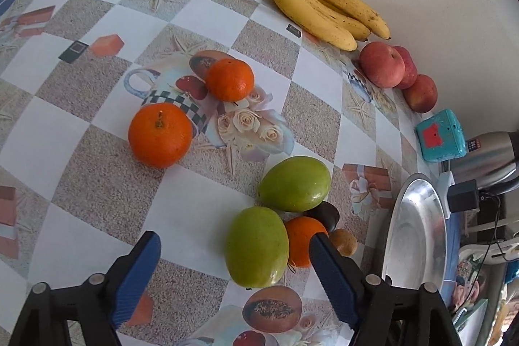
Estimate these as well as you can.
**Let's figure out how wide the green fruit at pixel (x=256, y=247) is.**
That'd be about 3.8 cm.

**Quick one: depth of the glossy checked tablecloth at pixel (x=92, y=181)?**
12.5 cm or so.

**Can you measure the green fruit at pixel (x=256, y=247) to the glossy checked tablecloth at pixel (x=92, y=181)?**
Close to 11.1 cm.

